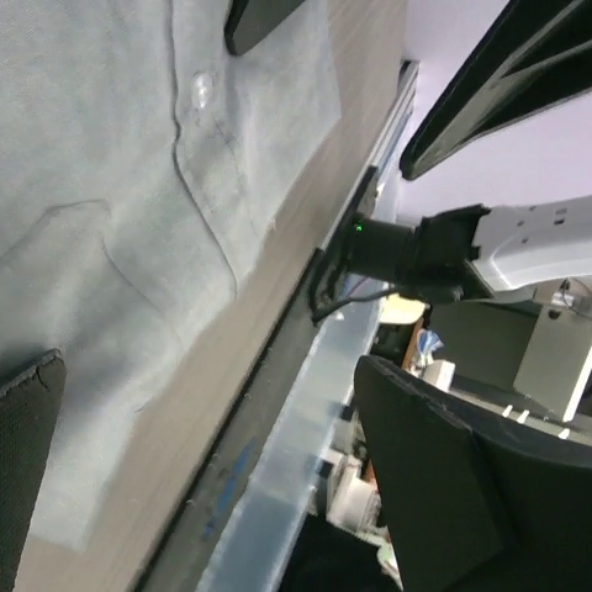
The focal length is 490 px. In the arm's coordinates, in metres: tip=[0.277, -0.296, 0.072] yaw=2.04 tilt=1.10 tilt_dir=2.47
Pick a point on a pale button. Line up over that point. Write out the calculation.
Pale button: pixel (196, 86)
Going straight down, the gripper lands at: (98, 319)
Error right in the picture ≈ 0.066 m
Error up in the picture ≈ 0.071 m
Picture right, in the arm's axes = (cos(yaw), sin(yaw)) = (cos(2.04), sin(2.04)) = (-0.452, 0.892)
Picture up, in the arm's axes = (-sin(yaw), cos(yaw)) = (-0.892, -0.452)
Move = error right * picture right + error up * picture up = 0.066 * (-0.452, 0.892) + 0.071 * (-0.892, -0.452) = (-0.093, 0.027) m
Target = tip + move = (0.277, -0.296) + (-0.093, 0.027) = (0.184, -0.269) m
Length of the move = sqrt((-0.093)^2 + 0.027^2) = 0.097 m
Lined up already (within 0.02 m)? 0.097 >= 0.02, so no
